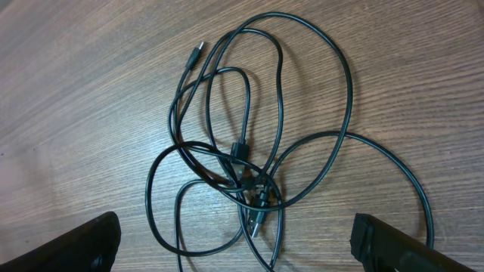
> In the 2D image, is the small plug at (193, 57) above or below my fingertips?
Above
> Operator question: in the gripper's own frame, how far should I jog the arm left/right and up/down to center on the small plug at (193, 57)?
Left 4.3 centimeters; up 4.2 centimeters
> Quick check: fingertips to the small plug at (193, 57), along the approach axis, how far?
16.4 centimeters
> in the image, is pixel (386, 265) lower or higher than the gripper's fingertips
Lower
